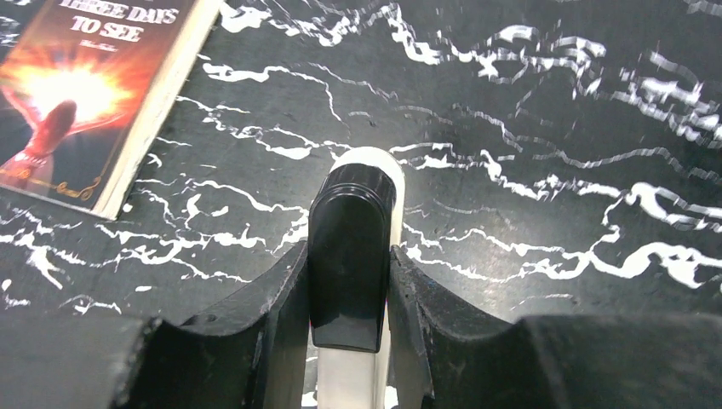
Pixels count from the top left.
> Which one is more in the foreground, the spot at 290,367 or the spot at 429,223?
the spot at 290,367
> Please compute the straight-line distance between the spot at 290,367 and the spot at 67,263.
23.0 cm
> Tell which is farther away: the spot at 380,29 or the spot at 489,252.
the spot at 380,29
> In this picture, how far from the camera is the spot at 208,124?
27.2 cm
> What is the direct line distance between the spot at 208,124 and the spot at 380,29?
15.3 cm
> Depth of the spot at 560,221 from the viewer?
23.8 cm
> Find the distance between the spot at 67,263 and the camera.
24.5 cm
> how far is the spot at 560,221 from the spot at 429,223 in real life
8.5 cm
